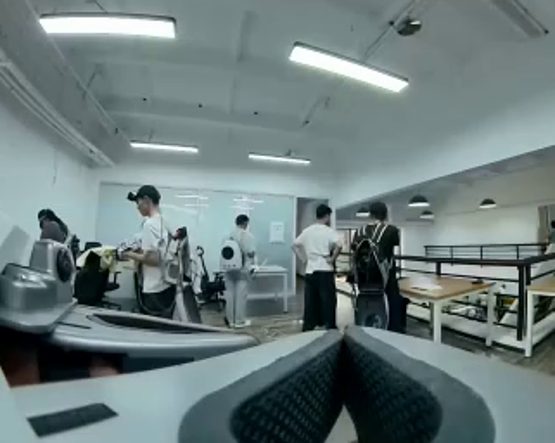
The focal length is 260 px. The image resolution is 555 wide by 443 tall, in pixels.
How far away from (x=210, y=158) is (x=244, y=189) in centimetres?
101.7

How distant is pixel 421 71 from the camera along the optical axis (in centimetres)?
285.9

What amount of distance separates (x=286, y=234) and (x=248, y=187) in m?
1.34

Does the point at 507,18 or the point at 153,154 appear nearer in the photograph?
the point at 507,18

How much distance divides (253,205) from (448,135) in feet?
13.70

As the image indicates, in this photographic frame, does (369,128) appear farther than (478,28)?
Yes

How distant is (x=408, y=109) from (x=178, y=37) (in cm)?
352.1

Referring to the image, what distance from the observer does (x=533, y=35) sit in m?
1.46

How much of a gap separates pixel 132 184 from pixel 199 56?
328.4 centimetres

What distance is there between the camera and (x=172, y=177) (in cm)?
558.7

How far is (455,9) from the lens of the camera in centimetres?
170.7

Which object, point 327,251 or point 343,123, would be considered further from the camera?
point 343,123

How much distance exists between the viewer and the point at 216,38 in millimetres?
2808

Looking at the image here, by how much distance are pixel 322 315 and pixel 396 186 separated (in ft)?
8.10

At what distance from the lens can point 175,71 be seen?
3537 millimetres

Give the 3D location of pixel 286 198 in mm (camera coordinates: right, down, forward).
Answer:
(186, -532, 6016)

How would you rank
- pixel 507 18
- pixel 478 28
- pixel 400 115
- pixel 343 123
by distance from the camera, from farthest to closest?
pixel 343 123
pixel 400 115
pixel 478 28
pixel 507 18

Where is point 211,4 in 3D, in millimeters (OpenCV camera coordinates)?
(-806, -2187, 2249)

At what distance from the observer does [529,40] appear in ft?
5.07

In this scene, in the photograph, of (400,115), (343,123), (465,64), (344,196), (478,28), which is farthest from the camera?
(344,196)

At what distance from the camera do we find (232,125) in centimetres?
484.8

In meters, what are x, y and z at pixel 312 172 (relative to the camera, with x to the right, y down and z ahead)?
(0.793, -1.167, 6.086)

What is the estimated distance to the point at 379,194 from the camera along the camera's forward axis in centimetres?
460.3
